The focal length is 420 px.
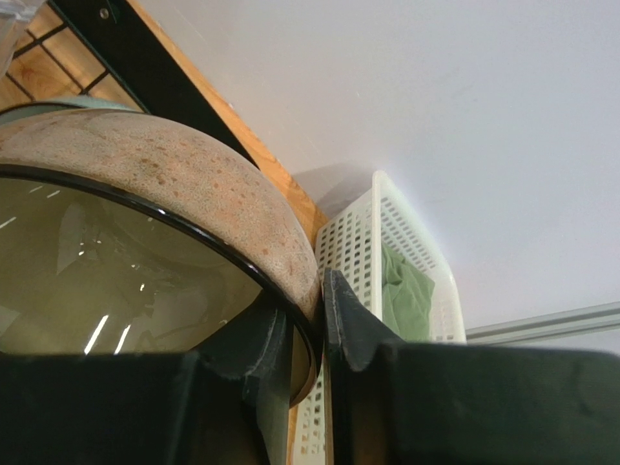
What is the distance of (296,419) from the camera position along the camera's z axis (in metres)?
0.379

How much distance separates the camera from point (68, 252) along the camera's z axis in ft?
0.537

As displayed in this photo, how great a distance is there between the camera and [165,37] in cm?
39.2

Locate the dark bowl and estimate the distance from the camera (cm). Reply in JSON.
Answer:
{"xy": [92, 252], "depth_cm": 16.9}

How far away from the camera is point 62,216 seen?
15.7 centimetres

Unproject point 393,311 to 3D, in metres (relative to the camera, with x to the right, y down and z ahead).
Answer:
(0.103, 0.097, 0.514)

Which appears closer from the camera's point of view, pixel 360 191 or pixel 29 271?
pixel 29 271

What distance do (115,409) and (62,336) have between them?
0.533ft

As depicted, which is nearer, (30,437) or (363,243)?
(30,437)

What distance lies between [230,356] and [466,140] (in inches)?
17.37

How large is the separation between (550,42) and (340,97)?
195 mm

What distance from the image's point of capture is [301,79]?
417 mm

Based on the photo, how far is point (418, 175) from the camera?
1.641 feet

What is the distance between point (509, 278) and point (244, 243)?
0.637m

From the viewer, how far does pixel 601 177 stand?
47.8 centimetres

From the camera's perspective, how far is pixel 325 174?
512mm

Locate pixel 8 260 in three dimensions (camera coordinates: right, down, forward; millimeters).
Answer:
(-110, 10, 149)

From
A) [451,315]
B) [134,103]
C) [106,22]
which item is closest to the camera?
[106,22]
